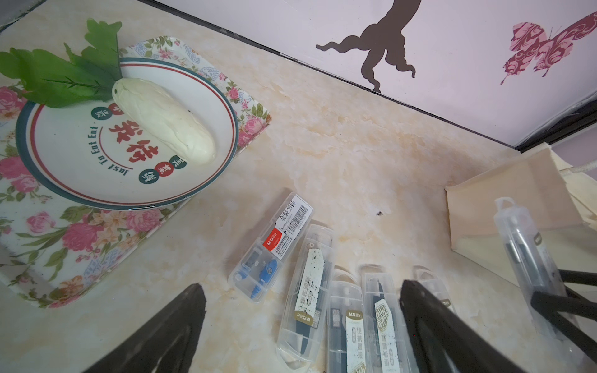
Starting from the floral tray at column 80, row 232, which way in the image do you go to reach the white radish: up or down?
up
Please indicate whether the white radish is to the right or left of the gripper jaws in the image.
left
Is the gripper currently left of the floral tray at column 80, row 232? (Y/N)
N
